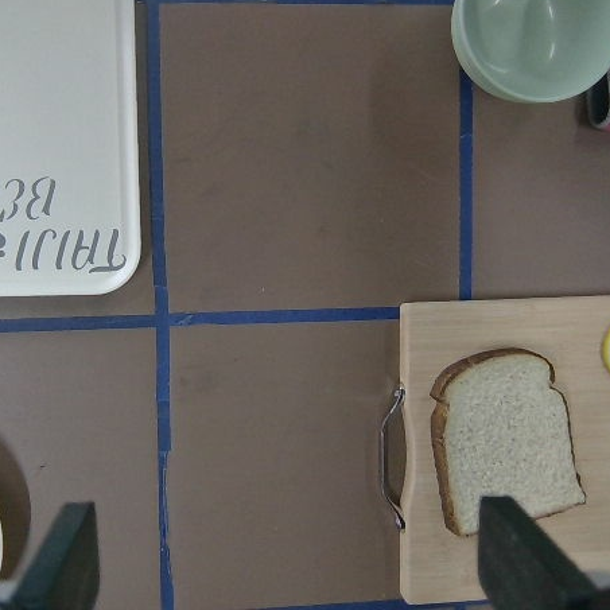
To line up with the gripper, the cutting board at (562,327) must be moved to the left in this image.
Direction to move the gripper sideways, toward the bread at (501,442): right.
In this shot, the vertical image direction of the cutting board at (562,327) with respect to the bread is up.
